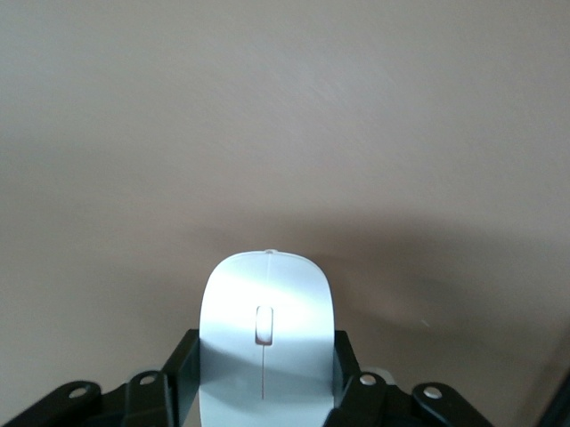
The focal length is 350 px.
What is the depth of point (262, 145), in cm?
20.3
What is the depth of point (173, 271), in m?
0.225
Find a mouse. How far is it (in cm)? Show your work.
Pixel: (265, 313)
Opposite edges: (199, 337), (333, 339)
Apparent span = √((333 − 199)² + (339 − 337)²) = 134 px
True span ≈ 5.6 cm
Distance = focal length × true span / apparent span = 350 × 5.6 / 134 = 14.6 cm
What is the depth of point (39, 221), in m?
0.236
